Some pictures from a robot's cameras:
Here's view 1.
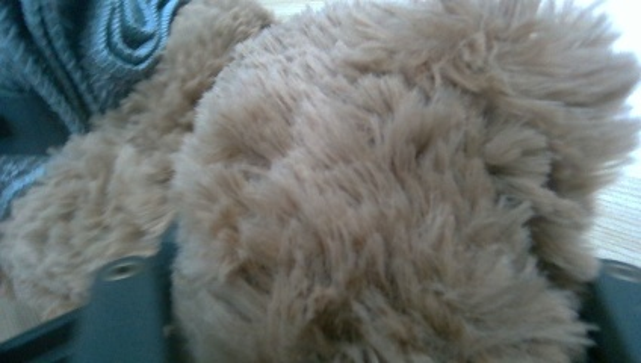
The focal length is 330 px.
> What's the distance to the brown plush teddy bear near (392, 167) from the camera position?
6.8 cm
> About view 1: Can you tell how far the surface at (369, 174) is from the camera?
6.8 cm
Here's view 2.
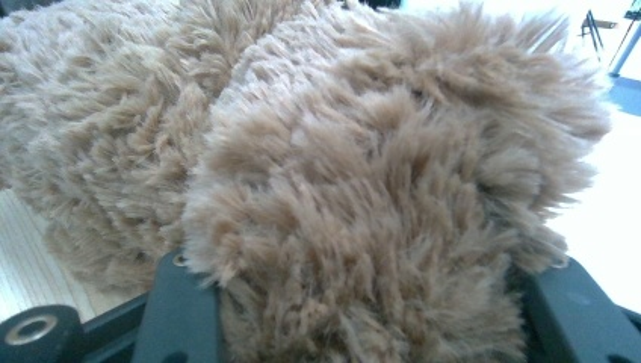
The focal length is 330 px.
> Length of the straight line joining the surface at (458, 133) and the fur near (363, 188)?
2.3 cm
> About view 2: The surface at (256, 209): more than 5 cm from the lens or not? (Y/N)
Y
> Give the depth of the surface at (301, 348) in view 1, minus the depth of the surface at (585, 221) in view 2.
-15.1 cm
